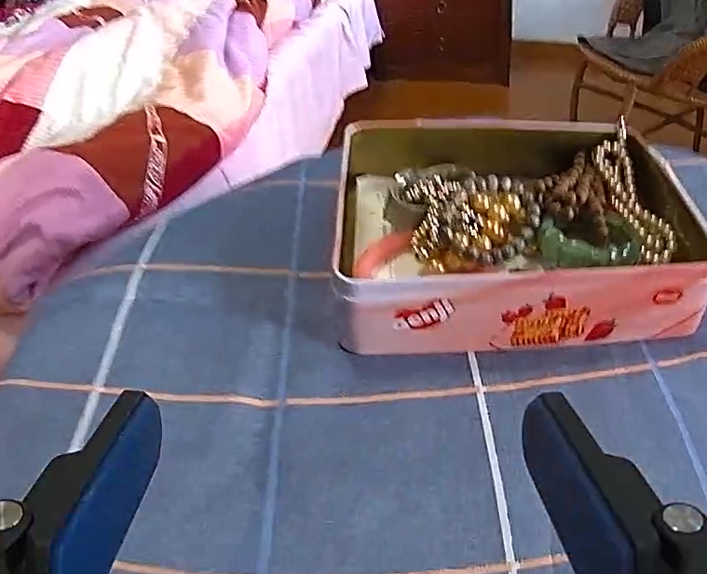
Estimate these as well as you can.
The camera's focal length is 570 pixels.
* **depth reading for the surface at (242, 80):** 85.1 cm.
* **the surface at (504, 498) vs the surface at (70, 24) nearer camera:** The surface at (504, 498).
* **farther one between the surface at (138, 422) and the surface at (403, 77):** The surface at (403, 77).
* **the surface at (70, 24) ↔ the surface at (346, 365) distance:** 114.4 cm.
* **the surface at (604, 65) vs the surface at (346, 365) farther:** The surface at (604, 65).
* **3D distance between the surface at (138, 422) and the surface at (604, 65):** 130.1 cm.
* **spatial distance the surface at (242, 80) to the surface at (504, 498):** 79.2 cm.
